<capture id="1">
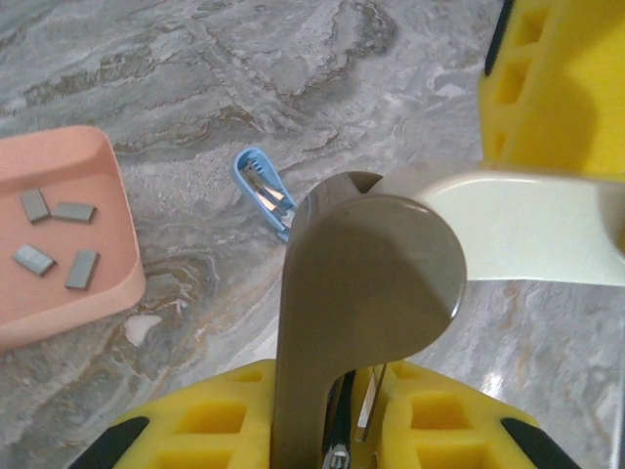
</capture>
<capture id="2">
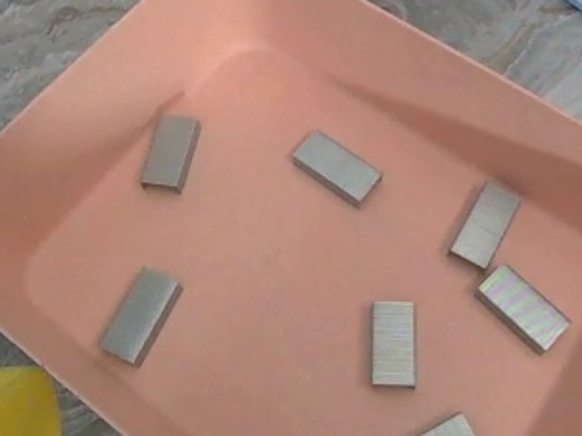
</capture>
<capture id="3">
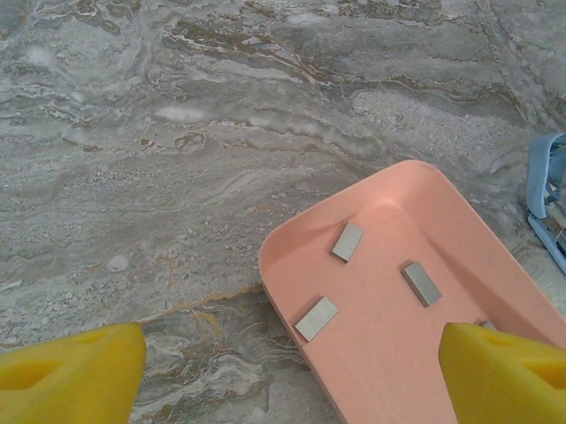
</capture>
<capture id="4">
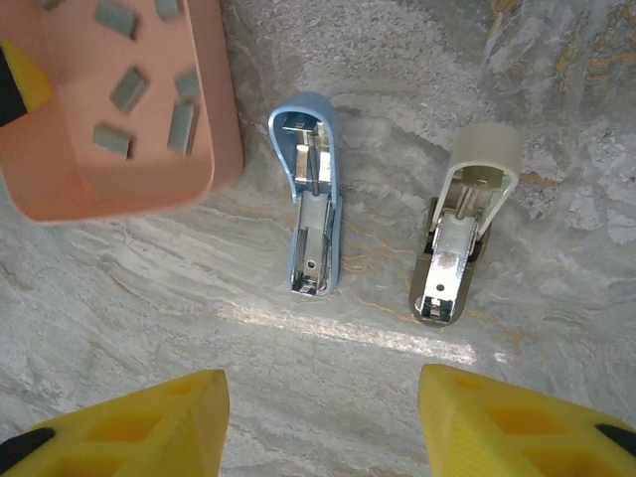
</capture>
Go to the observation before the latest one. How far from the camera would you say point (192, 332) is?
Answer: Estimated at 19.3 centimeters.
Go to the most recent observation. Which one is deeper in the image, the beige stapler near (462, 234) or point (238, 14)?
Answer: The more distant is point (238, 14).
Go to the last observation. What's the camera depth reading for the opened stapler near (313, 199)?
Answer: The depth is 19.3 centimeters.
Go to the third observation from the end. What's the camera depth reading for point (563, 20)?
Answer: Looks like 26.3 centimeters.
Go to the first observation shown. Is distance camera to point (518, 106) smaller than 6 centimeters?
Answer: Nope
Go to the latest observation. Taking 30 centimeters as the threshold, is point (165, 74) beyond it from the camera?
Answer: Nope
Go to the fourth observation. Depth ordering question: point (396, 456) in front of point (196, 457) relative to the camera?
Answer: Nope
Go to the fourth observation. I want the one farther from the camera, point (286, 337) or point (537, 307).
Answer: I think point (286, 337).
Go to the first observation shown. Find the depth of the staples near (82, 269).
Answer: About 24.7 centimeters from the camera.
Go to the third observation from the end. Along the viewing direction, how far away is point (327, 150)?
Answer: The depth is 24.4 centimeters.
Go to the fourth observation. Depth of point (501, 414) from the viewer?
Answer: Roughly 7.0 centimeters.
